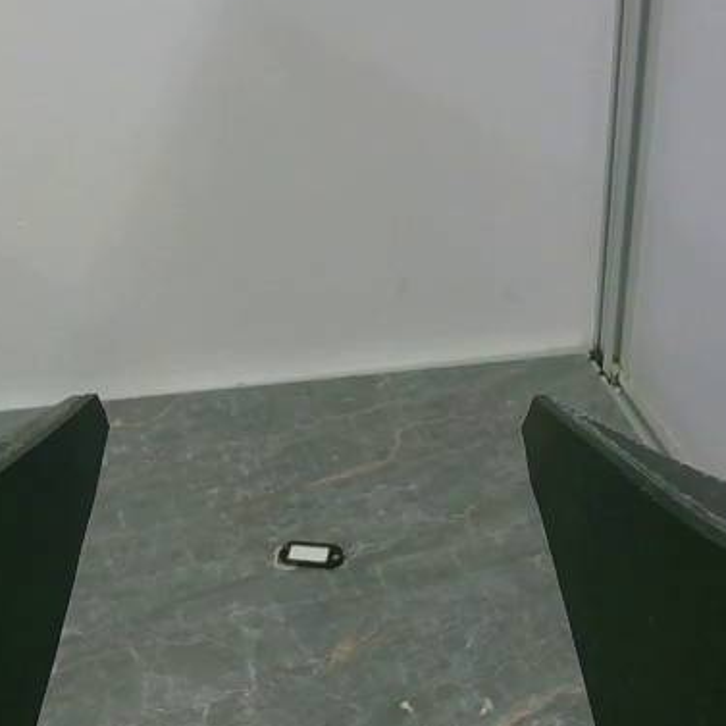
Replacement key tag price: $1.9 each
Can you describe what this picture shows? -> A small black tag with a white label lies on a grey marble-patterned floor between two dark gripper jaws, with a pale wall behind it.
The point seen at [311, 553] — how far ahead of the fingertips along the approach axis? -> Around 14.7 cm to go.
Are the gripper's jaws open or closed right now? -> The gripper's jaws are open, with a wide gap between them.
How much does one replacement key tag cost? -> $1.9 each
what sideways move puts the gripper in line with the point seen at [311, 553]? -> 0.5 cm left, approximately.
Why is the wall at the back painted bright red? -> It isn't red; it's a pale grey-white.
